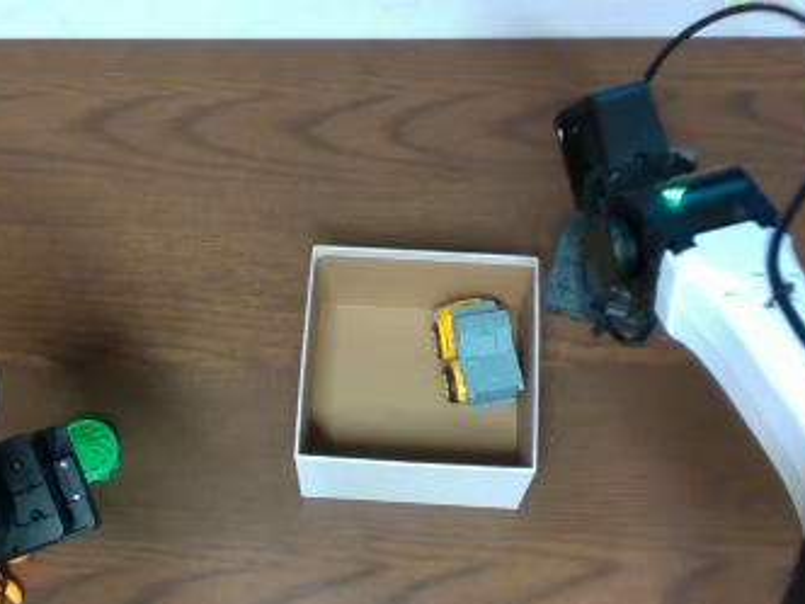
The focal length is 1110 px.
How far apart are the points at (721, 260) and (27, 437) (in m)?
0.390
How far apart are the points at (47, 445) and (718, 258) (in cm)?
39.2
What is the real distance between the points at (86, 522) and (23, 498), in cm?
4.0
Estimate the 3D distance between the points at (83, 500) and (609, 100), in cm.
39.3
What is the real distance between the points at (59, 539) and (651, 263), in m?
0.362
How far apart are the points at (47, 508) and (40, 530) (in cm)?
1.3
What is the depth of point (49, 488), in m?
0.632
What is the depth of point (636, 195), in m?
0.610
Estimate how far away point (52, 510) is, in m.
0.632
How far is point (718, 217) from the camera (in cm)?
58.9
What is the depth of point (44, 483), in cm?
63.2
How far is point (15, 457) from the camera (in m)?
0.633
